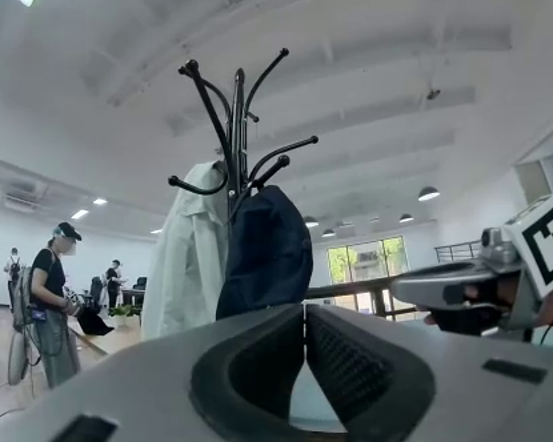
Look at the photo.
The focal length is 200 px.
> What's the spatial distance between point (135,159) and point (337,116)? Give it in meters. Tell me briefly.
Between point (135,159) and point (337,116), the distance is 3.738 meters.
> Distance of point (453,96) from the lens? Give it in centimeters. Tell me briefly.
Measured from the camera, point (453,96) is 223.0 centimeters away.
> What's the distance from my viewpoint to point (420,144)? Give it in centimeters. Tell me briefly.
Point (420,144) is at a depth of 340.1 centimeters.
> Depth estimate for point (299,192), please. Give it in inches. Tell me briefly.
In this image, the depth of point (299,192) is roughly 202.5 inches.
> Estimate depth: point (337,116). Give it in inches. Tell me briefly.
Point (337,116) has a depth from the camera of 118.9 inches.
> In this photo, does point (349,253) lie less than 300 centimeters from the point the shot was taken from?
no
